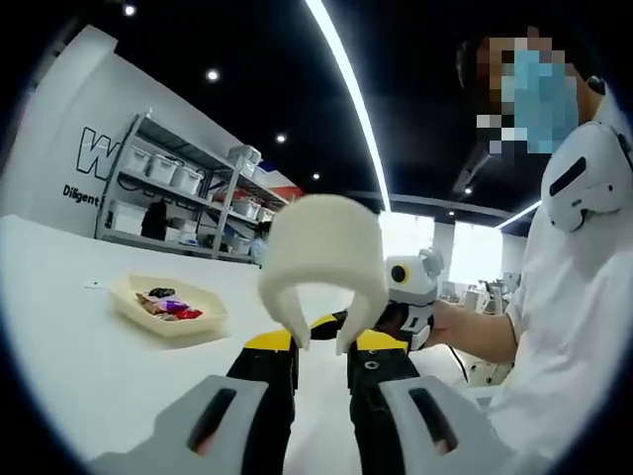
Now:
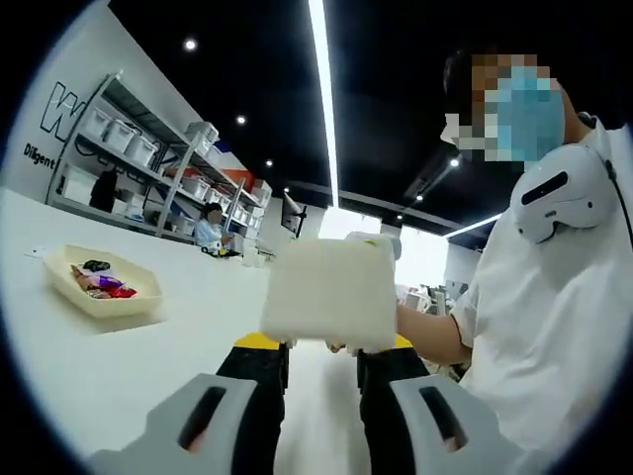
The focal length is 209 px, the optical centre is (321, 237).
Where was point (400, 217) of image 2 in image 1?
[451, 213]
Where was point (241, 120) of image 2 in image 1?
[281, 138]
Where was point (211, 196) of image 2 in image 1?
[263, 215]
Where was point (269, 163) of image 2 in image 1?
[316, 176]
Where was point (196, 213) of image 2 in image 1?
[250, 232]
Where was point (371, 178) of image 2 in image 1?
[418, 178]
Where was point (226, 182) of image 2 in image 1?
[277, 200]
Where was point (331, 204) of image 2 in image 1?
[383, 208]
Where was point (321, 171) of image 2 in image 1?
[368, 177]
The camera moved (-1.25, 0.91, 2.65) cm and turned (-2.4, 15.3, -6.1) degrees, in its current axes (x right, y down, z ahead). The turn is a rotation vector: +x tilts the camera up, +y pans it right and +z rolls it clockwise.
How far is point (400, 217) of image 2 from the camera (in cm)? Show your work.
Same point in image 1: (451, 213)
Lens distortion: too large to triangulate
Estimated depth ≈ 569.9 cm
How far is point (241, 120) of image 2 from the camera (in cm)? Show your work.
Same point in image 1: (281, 138)
Lens distortion: too large to triangulate
Estimated depth ≈ 295.1 cm
